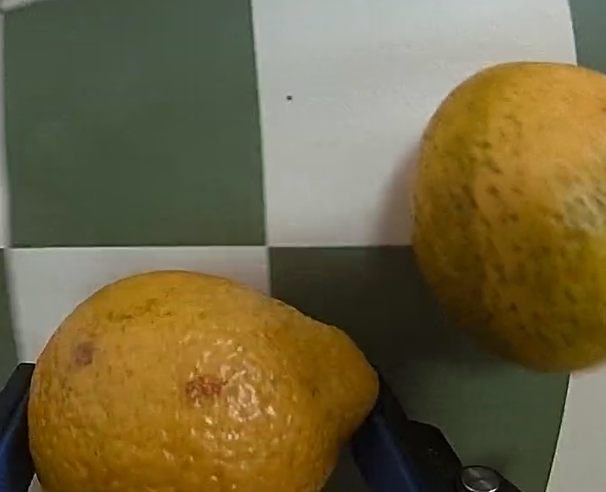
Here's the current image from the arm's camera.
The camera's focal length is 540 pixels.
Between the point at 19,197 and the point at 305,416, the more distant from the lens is the point at 19,197.
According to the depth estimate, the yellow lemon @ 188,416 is seven centimetres from the camera.
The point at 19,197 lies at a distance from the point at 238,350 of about eight centimetres.
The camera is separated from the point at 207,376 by eight centimetres.
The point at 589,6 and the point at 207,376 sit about eleven centimetres from each other.
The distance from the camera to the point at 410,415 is eleven centimetres.
